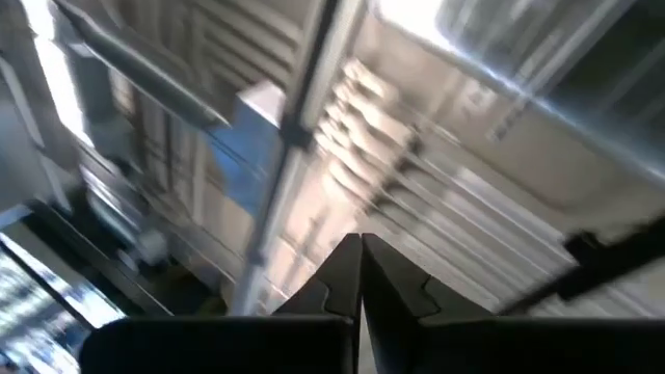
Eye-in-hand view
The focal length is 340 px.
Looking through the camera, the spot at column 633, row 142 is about one hundred seventeen centimetres away.
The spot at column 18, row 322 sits three hundred eighty centimetres from the camera.
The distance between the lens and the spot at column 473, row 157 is one hundred fifty-one centimetres.
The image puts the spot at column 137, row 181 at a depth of three hundred eighty-four centimetres.
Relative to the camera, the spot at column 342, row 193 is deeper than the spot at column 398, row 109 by forty-one centimetres.
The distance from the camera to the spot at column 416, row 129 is one hundred fifty-five centimetres.
